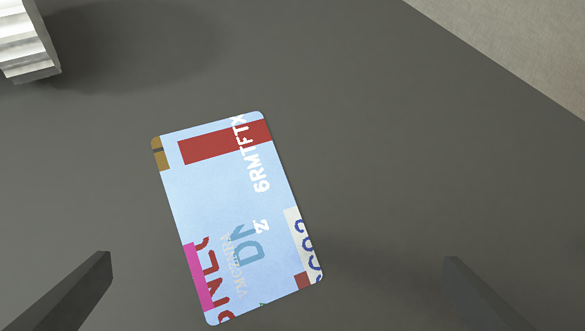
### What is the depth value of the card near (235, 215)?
7.0 in

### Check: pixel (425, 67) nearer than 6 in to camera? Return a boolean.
False

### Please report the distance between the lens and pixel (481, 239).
8.0 in

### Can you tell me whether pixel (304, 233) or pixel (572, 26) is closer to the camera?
Pixel (304, 233)

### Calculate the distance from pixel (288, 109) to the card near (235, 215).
2.4 in

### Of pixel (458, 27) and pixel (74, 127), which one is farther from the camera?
Pixel (458, 27)

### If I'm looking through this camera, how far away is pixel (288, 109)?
7.8 in

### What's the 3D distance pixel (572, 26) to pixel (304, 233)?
59.6 in

